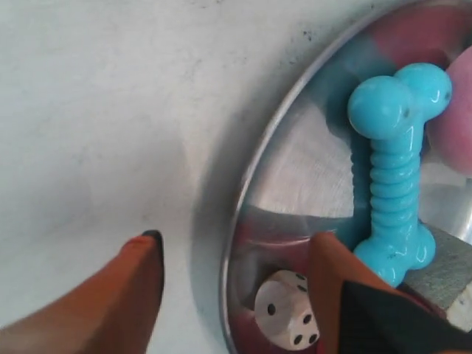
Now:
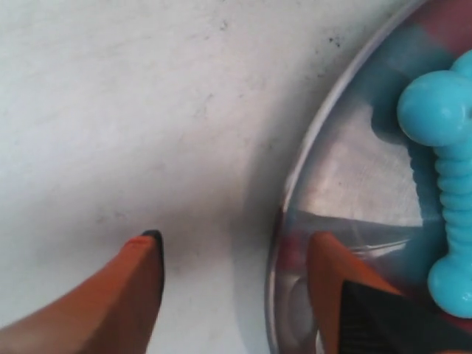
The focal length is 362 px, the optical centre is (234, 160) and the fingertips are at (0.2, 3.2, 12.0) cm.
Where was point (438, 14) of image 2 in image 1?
[389, 29]
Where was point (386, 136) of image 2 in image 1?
[334, 129]
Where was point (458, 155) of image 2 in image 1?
[391, 150]
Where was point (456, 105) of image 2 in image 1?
[396, 105]
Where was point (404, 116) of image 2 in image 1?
[354, 111]
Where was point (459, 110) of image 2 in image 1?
[397, 110]
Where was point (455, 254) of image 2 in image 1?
[377, 236]
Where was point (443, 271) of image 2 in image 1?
[366, 249]
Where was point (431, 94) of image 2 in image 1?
[377, 94]
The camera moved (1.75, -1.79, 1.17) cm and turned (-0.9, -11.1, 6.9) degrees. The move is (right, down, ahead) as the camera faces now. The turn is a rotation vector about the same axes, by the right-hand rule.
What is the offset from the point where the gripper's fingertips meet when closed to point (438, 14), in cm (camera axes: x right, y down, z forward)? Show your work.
Match in image 1: (389, 29)
Lens distortion: small
Corrected for the turn = (389, 29) rotated by (0.9, 11.1, -6.9) degrees = (462, -16)
Parallax in y = -16 - 14 = -30 px
Pixels from centre = -16 - 160 = -176 px
Depth = (focal length * move down - pixels from centre * move ahead) / parallax = (362 * (-1.79) - (-176) * 1.17) / (-30) = (-647.98 - (-205.92)) / (-30) = -442.06 / (-30) = 14.7 cm
Right of the camera = (x - centre x) * depth / focal length = (438 - 234) * 14.7 / 362 = 8.3 cm
Down from the camera = (y - centre y) * depth / focal length = (14 - 160) * 14.7 / 362 = -5.9 cm
Offset = (right, down, depth) - fingertips = (8.3, -5.9, 14.7) - (0.2, 3.2, 12.0) = (8.1, -9.1, 2.7) cm
If I closed now, would that point be between the fingertips? no
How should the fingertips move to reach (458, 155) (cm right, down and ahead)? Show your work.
Match in image 1: (391, 150)
Lens distortion: small
Corrected for the turn = (391, 150) rotated by (0.9, 11.1, -6.9) degrees = (480, 117)
Parallax in y = 117 - 155 = -38 px
Pixels from centre = 117 - 160 = -43 px
Depth = (focal length * move down - pixels from centre * move ahead) / parallax = (362 * (-1.79) - (-43) * 1.17) / (-38) = (-647.98 - (-50.31)) / (-38) = -597.67 / (-38) = 15.7 cm
Right of the camera = (x - centre x) * depth / focal length = (458 - 234) * 15.7 / 362 = 9.7 cm
Down from the camera = (y - centre y) * depth / focal length = (155 - 160) * 15.7 / 362 = -0.2 cm
Offset = (right, down, depth) - fingertips = (9.7, -0.2, 15.7) - (0.2, 3.2, 12.0) = (9.5, -3.4, 3.7) cm
If I closed now, would that point be between the fingertips? no
